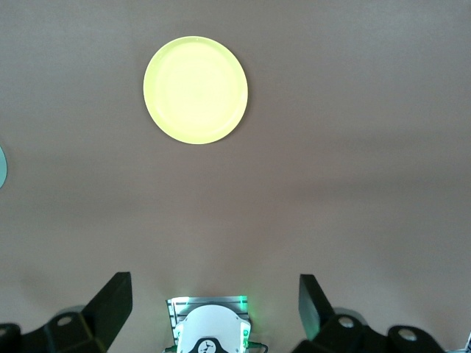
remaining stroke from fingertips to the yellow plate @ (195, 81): 372mm
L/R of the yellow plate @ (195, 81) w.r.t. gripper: Left
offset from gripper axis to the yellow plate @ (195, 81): Left by 61mm, up by 191mm
